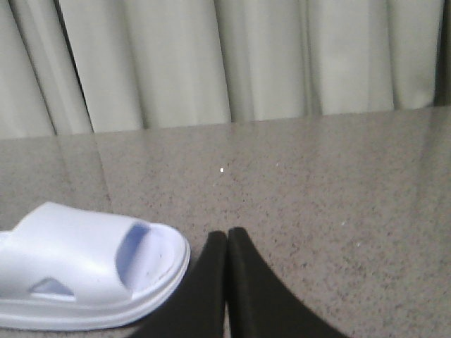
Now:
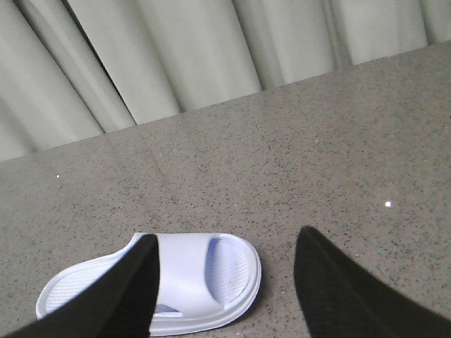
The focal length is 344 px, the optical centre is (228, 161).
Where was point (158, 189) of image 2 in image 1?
[96, 185]
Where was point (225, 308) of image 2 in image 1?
[133, 297]
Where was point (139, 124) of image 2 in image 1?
[96, 132]
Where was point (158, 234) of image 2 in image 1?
[76, 210]
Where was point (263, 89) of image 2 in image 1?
[233, 121]
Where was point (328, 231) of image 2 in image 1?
[274, 240]
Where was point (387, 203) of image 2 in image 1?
[343, 223]
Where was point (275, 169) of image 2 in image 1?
[229, 182]
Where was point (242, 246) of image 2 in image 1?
[173, 237]
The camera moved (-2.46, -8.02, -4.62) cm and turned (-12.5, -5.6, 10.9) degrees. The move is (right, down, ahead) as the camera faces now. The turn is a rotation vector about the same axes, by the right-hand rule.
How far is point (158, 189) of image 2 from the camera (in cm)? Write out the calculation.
Same point in image 1: (96, 185)
Lens distortion: small
Without the rotation = (96, 185) rotated by (12.5, 5.6, -10.9) degrees = (133, 131)
Shift in y = 131 - 189 = -58 px
Pixels from centre = 131 - 161 = -30 px
Depth = (focal length * move down - pixels from centre * move ahead) / shift = (344 * (-8.02) - (-30) * (-4.62)) / (-58) = (-2758.88 - 138.6) / (-58) = -2897.48 / (-58) = 50.0 cm
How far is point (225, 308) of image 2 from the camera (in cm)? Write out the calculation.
Same point in image 1: (133, 297)
Lens distortion: small
Without the rotation = (133, 297) rotated by (12.5, 5.6, -10.9) degrees = (191, 226)
Shift in y = 226 - 308 = -82 px
Pixels from centre = 226 - 161 = 65 px
Depth = (focal length * move down - pixels from centre * move ahead) / shift = (344 * (-8.02) - 65 * (-4.62)) / (-82) = (-2758.88 - (-300.3)) / (-82) = -2458.58 / (-82) = 30.0 cm
